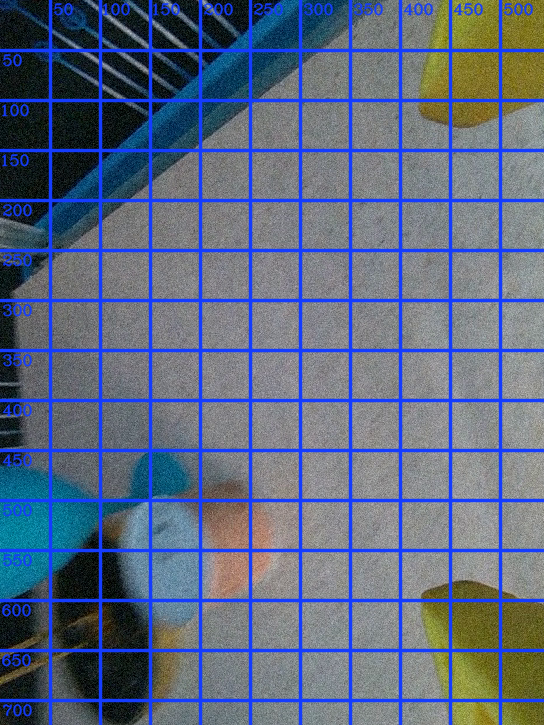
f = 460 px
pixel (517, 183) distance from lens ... 22 cm
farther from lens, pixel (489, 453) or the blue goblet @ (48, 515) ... The blue goblet @ (48, 515)
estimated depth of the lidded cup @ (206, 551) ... 25 cm
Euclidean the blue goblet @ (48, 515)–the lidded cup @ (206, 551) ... 10 cm
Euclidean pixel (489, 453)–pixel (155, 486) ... 25 cm
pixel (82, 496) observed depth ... 30 cm
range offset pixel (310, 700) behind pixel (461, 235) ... 4 cm
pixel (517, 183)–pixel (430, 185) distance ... 4 cm
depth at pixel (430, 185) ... 25 cm
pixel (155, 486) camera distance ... 37 cm
